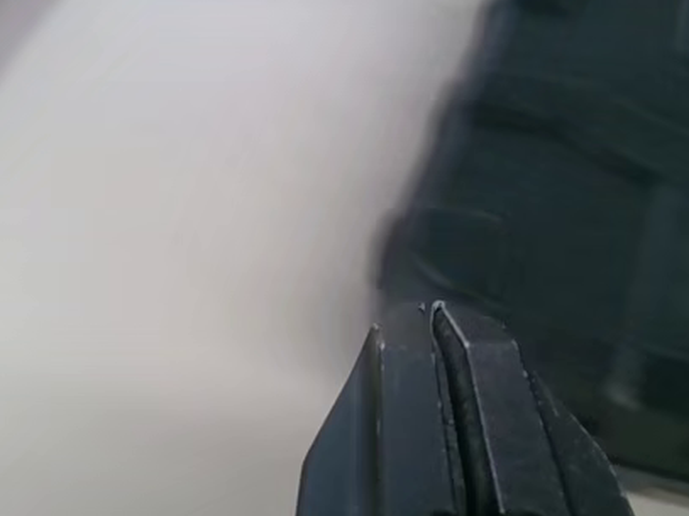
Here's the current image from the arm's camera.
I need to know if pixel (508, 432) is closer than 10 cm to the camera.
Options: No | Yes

Yes

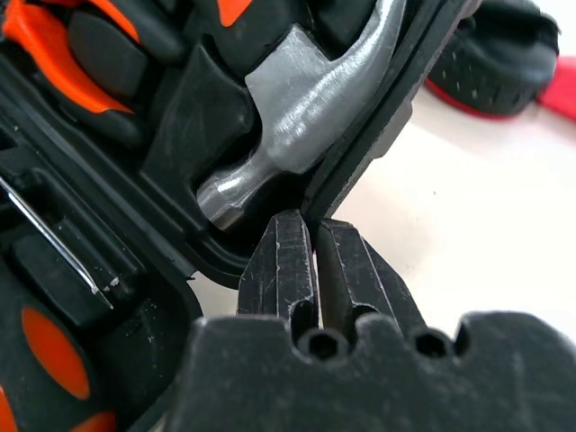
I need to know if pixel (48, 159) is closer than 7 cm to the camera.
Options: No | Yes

No

